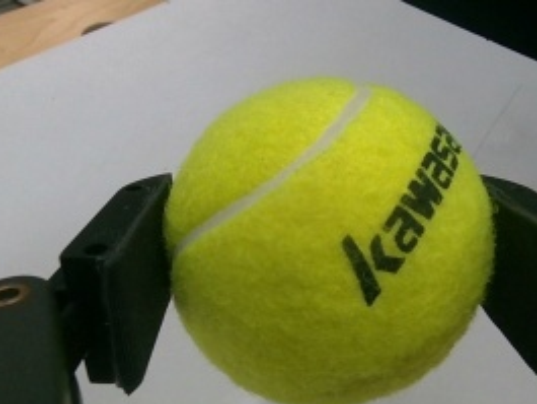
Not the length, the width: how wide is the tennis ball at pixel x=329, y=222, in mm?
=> The tennis ball at pixel x=329, y=222 measures 65 mm across.
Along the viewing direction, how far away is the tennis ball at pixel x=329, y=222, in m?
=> The distance from the camera to the tennis ball at pixel x=329, y=222 is 0.074 m.
